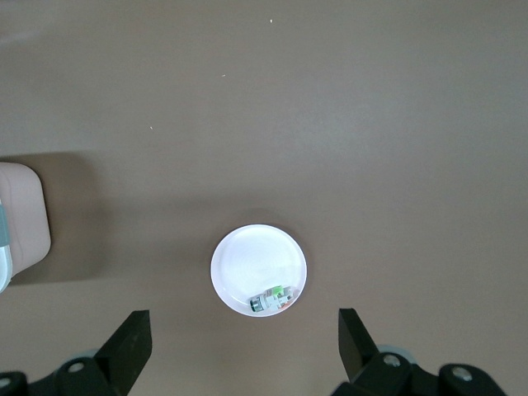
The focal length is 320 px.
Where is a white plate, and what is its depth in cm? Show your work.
Pixel: (239, 271)
Endpoints: (210, 271), (307, 271)
Size in pixels = 307 - 210 = 97 px
Actual size ≈ 18.4 cm
Distance from the camera = focal length · actual size / size in pixels = 320 · 18.4 / 97 = 60.7 cm
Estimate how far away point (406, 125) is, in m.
0.582
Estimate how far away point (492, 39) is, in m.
0.557
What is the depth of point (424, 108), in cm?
57.7
